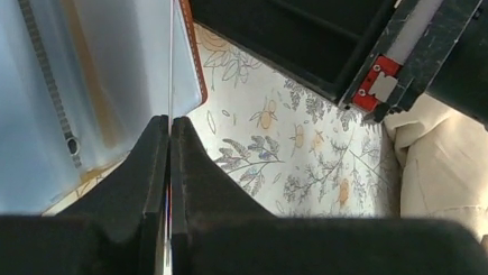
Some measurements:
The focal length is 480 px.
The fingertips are 3.3 centimetres off the tabletop.
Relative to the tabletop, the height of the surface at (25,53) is 0.0 centimetres.
